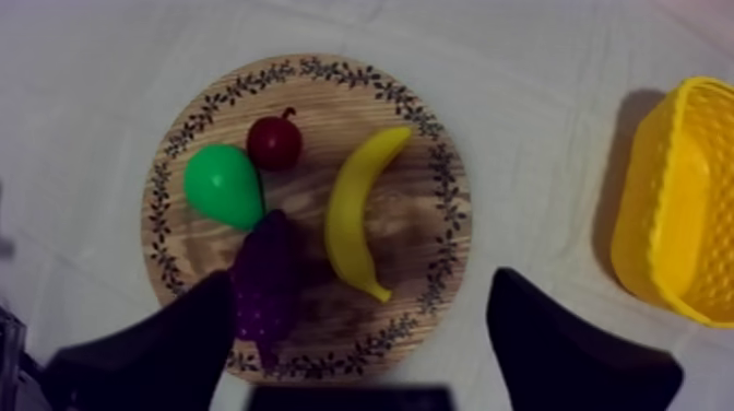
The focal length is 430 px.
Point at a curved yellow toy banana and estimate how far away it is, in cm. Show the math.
Position in the image: (355, 219)
Edge pixels: (354, 286), (373, 135)
Size in the image = sqrt((373 - 354)^2 + (286 - 135)^2) = 152 px
Real size ≈ 12.5 cm
Depth = focal length * real size / size in the image = 430 * 12.5 / 152 = 35.4 cm
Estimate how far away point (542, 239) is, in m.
0.375
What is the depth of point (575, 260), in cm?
37.4
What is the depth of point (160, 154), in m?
0.368
